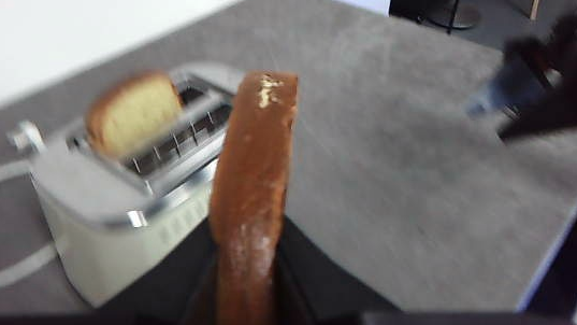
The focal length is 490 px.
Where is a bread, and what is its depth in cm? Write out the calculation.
Location: (250, 180)
Opposite edges: (209, 221), (282, 226)
Apparent size = sqrt((282 - 209)^2 + (226 - 221)^2) = 73 px
True size: about 1.6 cm
Depth = focal length * true size / apparent size = 490 * 1.6 / 73 = 10.7 cm
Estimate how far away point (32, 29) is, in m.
0.827
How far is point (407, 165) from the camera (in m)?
0.699
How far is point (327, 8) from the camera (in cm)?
113.1
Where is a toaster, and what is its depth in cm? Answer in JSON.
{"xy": [116, 214], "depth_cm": 39.2}
